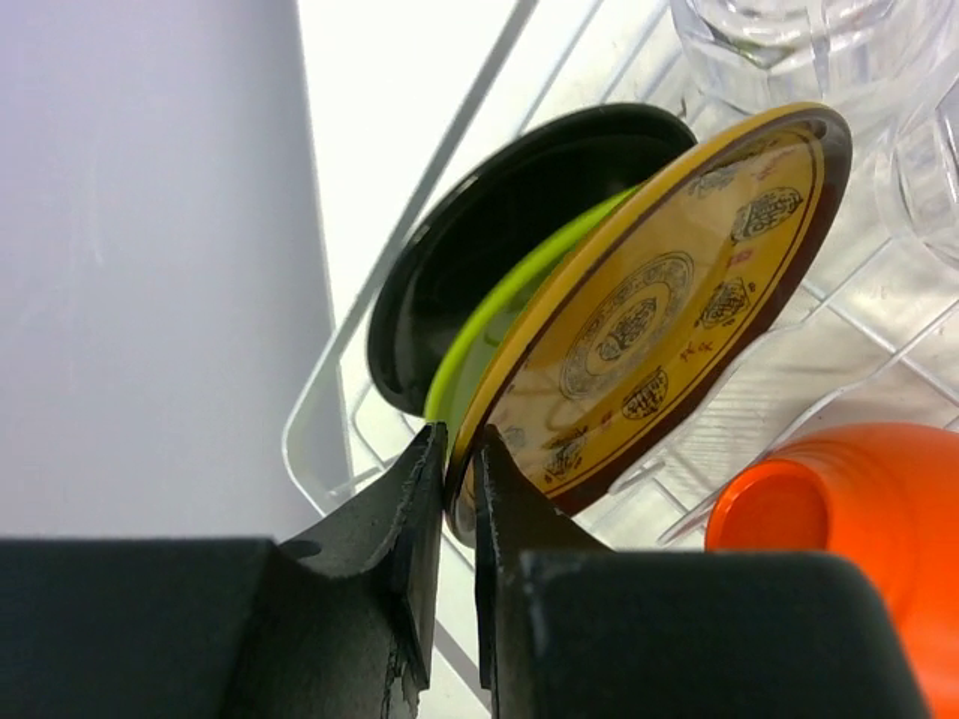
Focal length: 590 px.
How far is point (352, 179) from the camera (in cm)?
36.7
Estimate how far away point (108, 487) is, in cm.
31.8
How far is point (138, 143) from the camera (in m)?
0.326
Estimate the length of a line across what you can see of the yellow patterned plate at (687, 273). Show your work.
Actual size ~ 13.4 cm
Edges: (453, 527), (832, 111)
Size in the image = sqrt((832 - 453)**2 + (527 - 111)**2) = 563 px
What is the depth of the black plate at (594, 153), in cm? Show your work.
Actual size ~ 12.1 cm
Edges: (370, 368), (637, 104)
Size in the image = sqrt((637 - 370)**2 + (368 - 104)**2) = 375 px
Depth = focal length * actual size / size in the image = 590 * 12.1 / 375 = 19.0 cm
